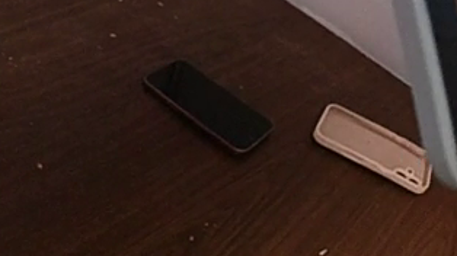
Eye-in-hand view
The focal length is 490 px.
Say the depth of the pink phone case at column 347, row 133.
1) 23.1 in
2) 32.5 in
1) 23.1 in

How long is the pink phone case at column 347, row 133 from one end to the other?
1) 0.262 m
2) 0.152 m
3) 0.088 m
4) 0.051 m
2) 0.152 m

